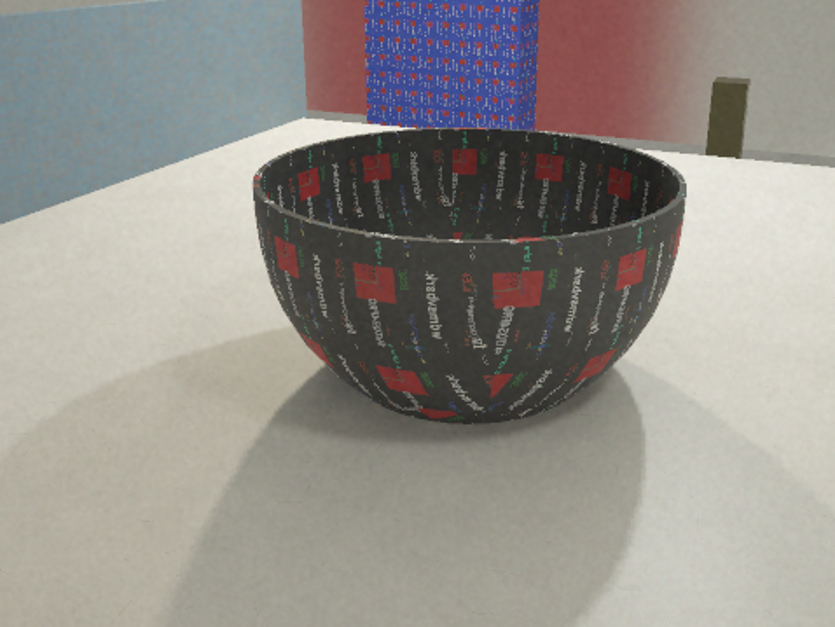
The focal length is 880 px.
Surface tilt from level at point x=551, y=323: 79°
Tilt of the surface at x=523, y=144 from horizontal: 89°
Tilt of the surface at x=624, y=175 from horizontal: 87°
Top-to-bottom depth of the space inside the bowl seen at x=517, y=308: 12.6cm
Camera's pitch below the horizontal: 24°
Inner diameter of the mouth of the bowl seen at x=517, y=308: 25.1cm
